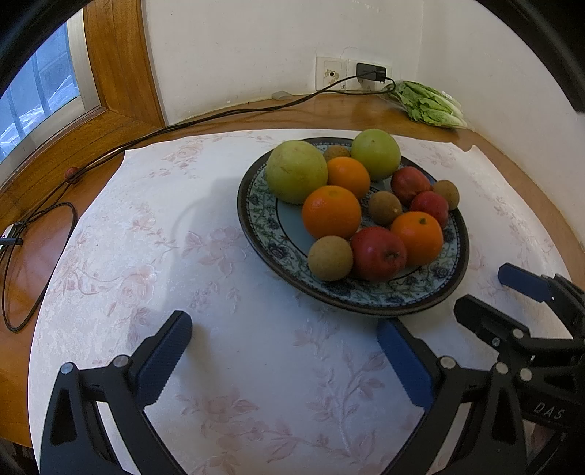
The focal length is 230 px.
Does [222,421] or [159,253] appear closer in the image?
[222,421]

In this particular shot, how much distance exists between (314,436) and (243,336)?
6.3 cm

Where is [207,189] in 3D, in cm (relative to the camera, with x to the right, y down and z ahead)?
(-6.5, -5.1, 18.2)

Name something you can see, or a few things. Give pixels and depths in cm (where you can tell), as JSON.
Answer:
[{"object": "black cable", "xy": [182, 122]}, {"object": "white floral cloth", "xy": [226, 292], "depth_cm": 12.3}, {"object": "patterned oval plate", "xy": [263, 226], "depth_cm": 13.9}]

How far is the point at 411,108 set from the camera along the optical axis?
0.351 m

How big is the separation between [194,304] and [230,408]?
0.060 metres

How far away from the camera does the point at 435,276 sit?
11.5 centimetres

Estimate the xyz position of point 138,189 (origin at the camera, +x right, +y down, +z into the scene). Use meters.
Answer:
(-0.149, -0.060, 0.190)

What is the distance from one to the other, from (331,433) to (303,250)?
103 mm

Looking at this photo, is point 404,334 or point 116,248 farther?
point 116,248

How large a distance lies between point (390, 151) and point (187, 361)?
0.197 m

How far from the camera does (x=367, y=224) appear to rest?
0.491 ft

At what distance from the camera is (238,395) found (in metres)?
0.089

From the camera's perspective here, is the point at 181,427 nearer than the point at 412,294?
Yes

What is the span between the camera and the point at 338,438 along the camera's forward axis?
2.93 inches

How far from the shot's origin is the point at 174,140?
0.261 metres

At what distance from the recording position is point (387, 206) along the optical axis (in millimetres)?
134

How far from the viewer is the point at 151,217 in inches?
6.42
